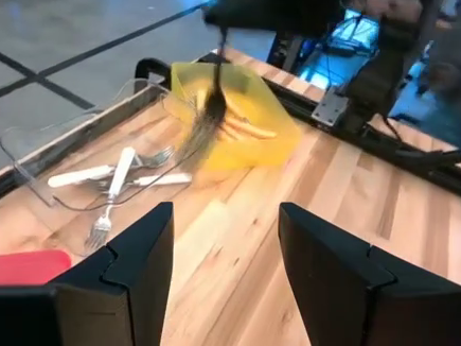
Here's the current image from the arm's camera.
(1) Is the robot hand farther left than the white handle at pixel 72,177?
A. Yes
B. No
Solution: B
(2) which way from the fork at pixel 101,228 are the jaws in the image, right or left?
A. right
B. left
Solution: A
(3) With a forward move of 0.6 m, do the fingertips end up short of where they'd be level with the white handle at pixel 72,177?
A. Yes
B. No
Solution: B
